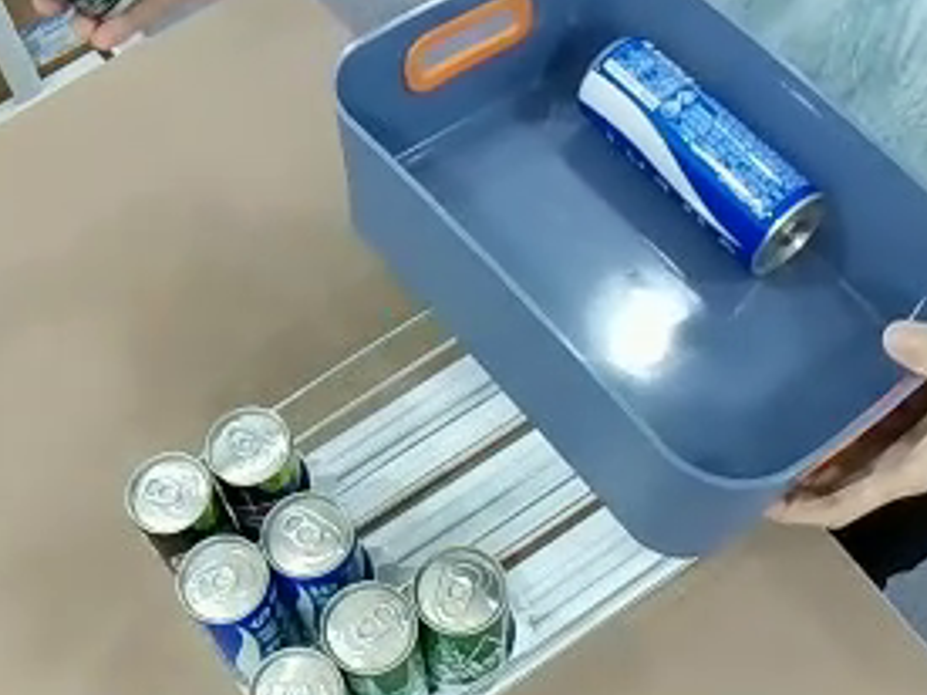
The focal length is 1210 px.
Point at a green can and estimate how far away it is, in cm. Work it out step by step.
Location: (463, 592)
Edge pixels: (419, 623), (512, 609)
Size in the image = √((512 − 419)² + (623 − 609)²) = 94 px
Physical size ≈ 5.0 cm
Depth = focal length × physical size ÷ size in the image = 1210 × 5.0 ÷ 94 = 64.4 cm
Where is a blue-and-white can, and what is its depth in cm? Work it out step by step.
Location: (739, 187)
Edge pixels: (600, 58), (800, 244)
Size in the image = √((800 − 600)² + (244 − 58)²) = 273 px
Physical size ≈ 13.7 cm
Depth = focal length × physical size ÷ size in the image = 1210 × 13.7 ÷ 273 = 60.7 cm
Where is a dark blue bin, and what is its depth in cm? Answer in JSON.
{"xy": [685, 379], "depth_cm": 56.8}
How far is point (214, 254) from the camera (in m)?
0.935
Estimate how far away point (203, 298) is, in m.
0.916
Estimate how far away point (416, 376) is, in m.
0.865
